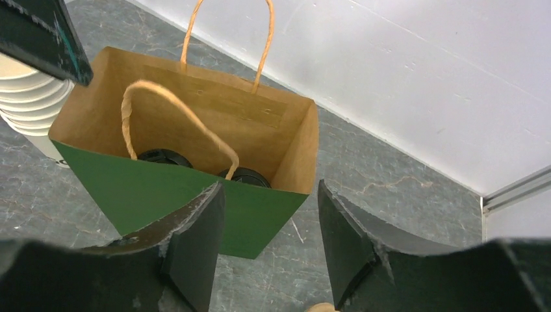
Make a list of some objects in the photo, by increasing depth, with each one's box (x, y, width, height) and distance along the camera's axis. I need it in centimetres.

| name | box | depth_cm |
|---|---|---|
| white paper cup | [0, 77, 64, 24] | 32.1 |
| white paper cup | [0, 81, 73, 36] | 34.2 |
| green paper bag | [49, 47, 269, 212] | 34.6 |
| black round lid | [138, 149, 55, 19] | 37.2 |
| white paper cup | [2, 116, 67, 52] | 37.7 |
| black round lid | [218, 167, 53, 21] | 38.4 |

